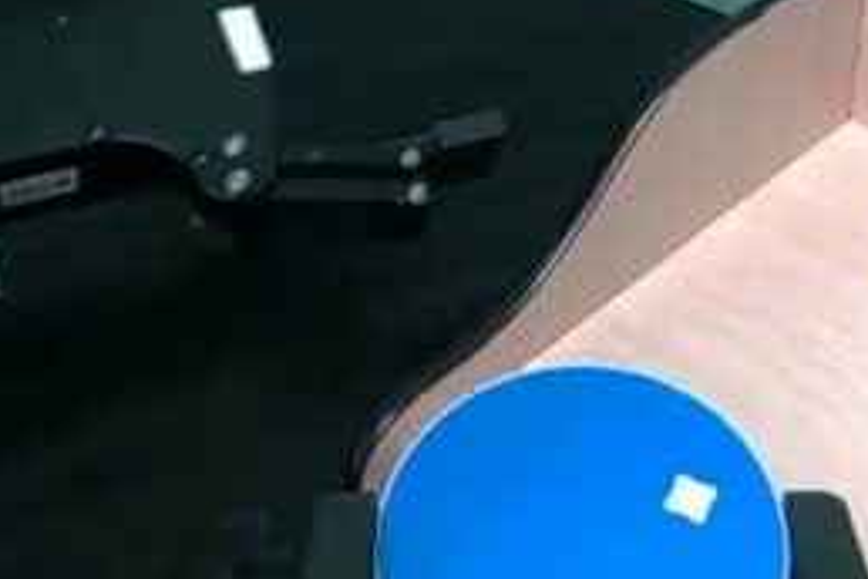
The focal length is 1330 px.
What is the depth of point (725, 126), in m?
0.329
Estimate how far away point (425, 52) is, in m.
0.581
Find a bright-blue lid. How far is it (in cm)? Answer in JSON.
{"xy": [583, 543], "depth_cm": 15.0}
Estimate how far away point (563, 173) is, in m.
0.505
